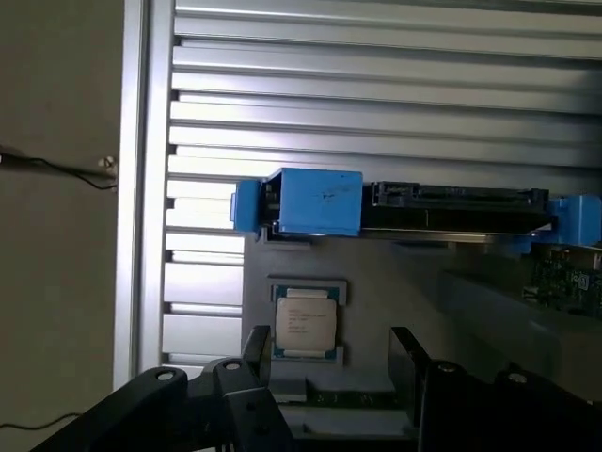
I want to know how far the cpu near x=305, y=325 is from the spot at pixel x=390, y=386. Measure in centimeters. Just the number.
8.4
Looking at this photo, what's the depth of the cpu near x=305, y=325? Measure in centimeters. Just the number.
25.5
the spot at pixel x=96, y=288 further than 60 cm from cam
Yes
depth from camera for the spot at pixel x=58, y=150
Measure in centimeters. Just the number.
109.0
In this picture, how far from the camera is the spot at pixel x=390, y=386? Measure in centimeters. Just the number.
27.4
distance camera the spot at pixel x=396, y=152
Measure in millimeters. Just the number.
273
